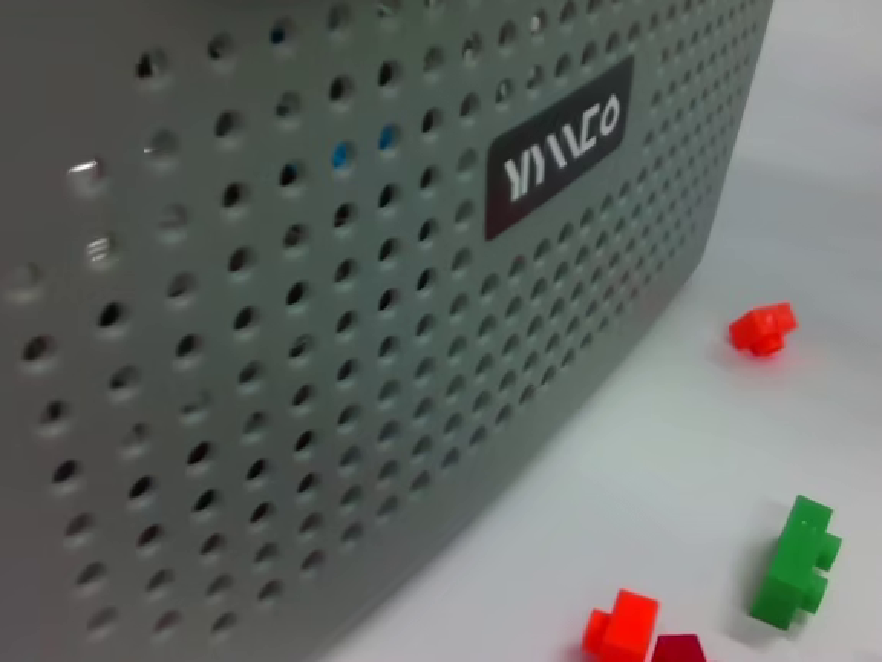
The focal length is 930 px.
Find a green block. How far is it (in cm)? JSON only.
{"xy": [790, 587], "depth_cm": 21.9}
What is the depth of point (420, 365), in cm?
18.8
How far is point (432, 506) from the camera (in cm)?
21.4
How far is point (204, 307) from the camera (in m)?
0.133
